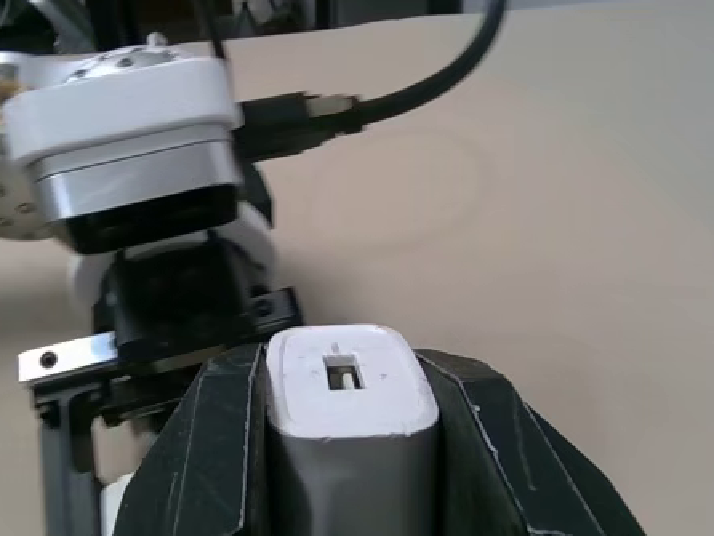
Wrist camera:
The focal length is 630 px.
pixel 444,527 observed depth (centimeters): 8
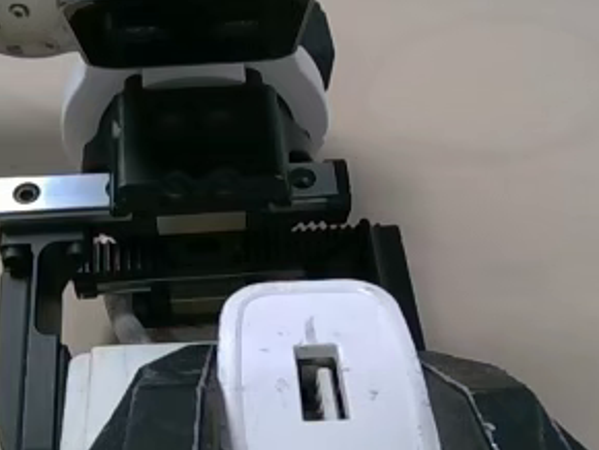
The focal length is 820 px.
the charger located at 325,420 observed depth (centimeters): 8
